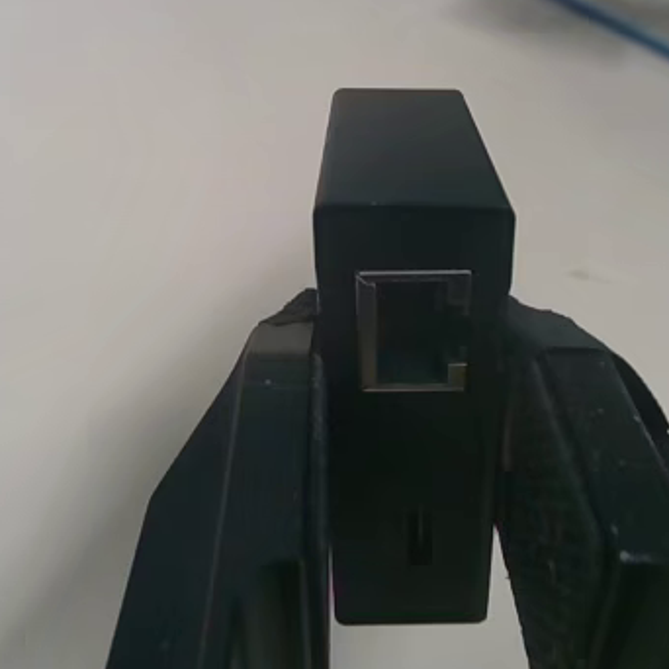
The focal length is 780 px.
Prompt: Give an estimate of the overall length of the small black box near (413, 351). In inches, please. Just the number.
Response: 2.8

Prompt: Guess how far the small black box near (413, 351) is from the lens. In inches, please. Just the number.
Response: 3.1

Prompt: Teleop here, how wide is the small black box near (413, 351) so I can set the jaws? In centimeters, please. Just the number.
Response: 1.8

